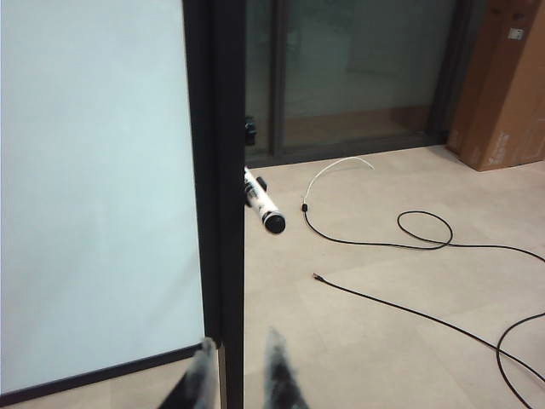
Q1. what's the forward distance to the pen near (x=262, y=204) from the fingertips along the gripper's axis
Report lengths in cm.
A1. 17.9 centimetres ahead.

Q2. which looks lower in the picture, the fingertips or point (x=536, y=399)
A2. Point (x=536, y=399) is lower in the picture.

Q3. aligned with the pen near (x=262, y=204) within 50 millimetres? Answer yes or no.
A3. no

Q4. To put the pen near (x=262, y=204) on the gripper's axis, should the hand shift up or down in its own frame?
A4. Move the gripper down.

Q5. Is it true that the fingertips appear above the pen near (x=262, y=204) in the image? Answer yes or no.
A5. No.

